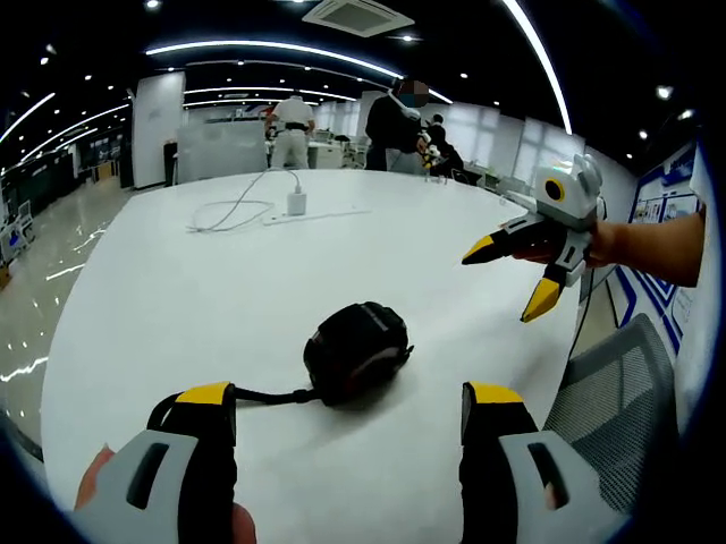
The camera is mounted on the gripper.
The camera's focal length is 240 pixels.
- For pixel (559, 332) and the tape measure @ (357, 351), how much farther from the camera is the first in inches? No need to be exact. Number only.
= 6
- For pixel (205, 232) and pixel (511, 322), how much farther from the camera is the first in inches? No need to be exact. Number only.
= 4
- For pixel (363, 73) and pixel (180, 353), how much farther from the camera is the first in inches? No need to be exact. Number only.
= 151
